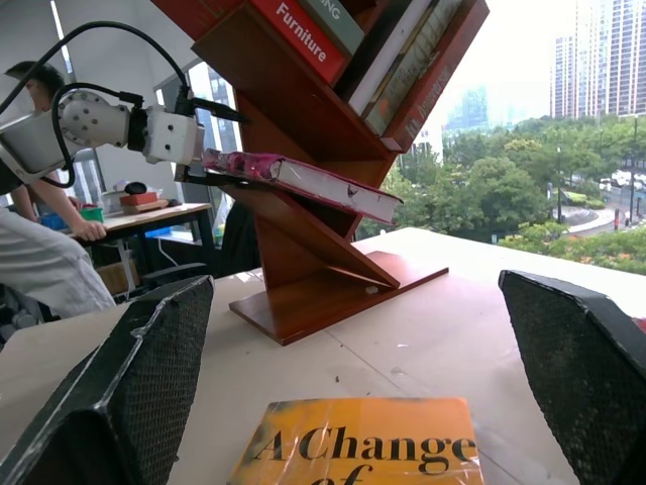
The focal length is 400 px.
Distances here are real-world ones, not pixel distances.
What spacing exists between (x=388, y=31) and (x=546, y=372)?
443 millimetres

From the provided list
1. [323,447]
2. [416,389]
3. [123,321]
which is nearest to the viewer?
[123,321]

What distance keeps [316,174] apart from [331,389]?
0.631 feet

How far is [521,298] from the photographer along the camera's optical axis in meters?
0.091

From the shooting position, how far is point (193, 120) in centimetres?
39.1

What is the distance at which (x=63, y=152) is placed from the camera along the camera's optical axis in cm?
39.3

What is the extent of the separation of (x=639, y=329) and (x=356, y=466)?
0.173 metres

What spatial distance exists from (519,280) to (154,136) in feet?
1.257

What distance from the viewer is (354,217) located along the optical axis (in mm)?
473

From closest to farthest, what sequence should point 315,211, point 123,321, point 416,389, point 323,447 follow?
point 123,321 → point 323,447 → point 416,389 → point 315,211

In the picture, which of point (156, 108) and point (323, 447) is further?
point (156, 108)

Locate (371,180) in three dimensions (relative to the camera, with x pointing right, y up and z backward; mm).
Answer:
(70, 79, -514)

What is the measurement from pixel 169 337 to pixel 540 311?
0.246ft

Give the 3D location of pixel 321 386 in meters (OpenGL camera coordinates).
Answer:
(0.003, -0.131, -0.356)

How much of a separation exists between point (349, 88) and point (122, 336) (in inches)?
16.09

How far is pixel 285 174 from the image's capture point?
0.349 meters

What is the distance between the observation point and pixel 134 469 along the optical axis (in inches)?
2.38

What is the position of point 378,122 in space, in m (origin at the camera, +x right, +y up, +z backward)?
(0.067, 0.132, -0.442)

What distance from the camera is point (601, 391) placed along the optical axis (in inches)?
2.52

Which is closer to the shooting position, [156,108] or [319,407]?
[319,407]

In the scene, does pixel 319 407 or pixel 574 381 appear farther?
pixel 319 407

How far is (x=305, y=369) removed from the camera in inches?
15.41

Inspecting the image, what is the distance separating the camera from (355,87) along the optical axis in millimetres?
422
